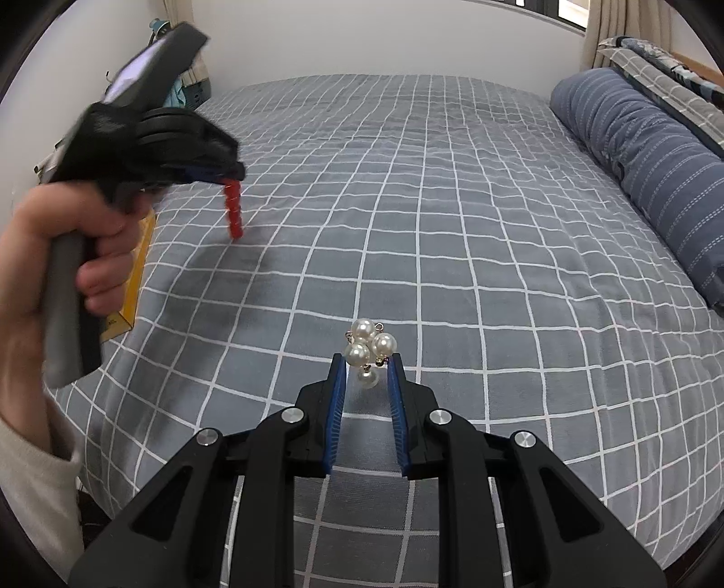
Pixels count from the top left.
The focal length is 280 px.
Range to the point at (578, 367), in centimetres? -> 17.4 cm
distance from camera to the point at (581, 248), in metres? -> 0.260 m
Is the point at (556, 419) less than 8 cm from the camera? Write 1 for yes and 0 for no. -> 0
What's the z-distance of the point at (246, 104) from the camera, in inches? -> 31.0 in
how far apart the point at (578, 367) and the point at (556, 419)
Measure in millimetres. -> 51 mm
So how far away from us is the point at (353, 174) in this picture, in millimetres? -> 377 mm
